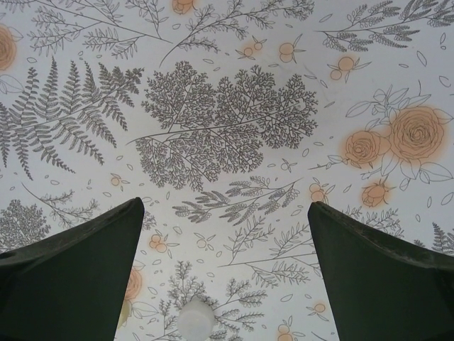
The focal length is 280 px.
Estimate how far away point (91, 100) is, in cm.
24.2
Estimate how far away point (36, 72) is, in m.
0.24
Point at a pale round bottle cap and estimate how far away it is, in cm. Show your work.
Pixel: (196, 319)
Endpoints: (178, 320), (214, 320)
Size in the image = 214 - 178 = 36 px
Real size: about 3.2 cm
Distance = focal length * real size / size in the image = 280 * 3.2 / 36 = 24.9 cm
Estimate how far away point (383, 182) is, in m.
0.22
